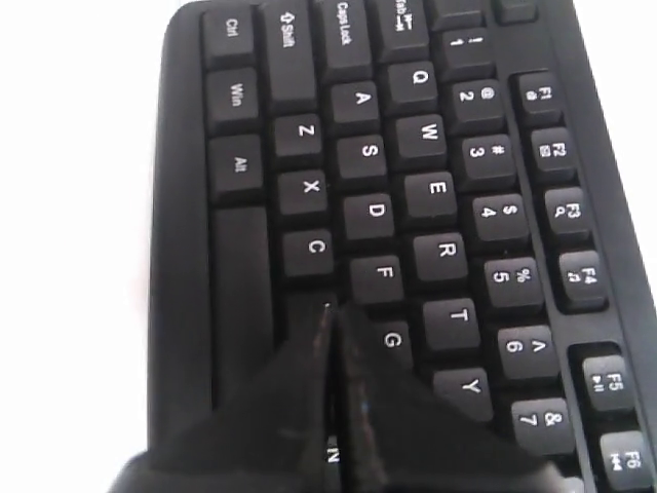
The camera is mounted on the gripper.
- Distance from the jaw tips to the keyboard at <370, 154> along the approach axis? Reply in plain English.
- About 53 mm.
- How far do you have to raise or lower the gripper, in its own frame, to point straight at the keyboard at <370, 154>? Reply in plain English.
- Jog 40 mm up.
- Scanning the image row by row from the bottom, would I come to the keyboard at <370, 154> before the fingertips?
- No.
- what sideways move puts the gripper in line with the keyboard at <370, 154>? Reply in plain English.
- Roughly 12 mm right for the keyboard at <370, 154>.
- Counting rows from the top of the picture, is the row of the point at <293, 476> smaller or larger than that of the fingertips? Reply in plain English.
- The row number is larger for the point at <293, 476>.
